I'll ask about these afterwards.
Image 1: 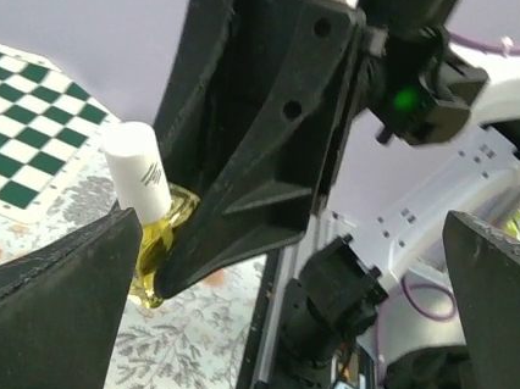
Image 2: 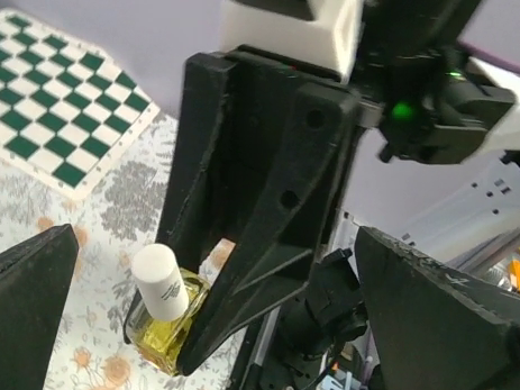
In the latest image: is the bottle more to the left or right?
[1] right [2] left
2

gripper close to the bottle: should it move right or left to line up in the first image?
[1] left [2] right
1

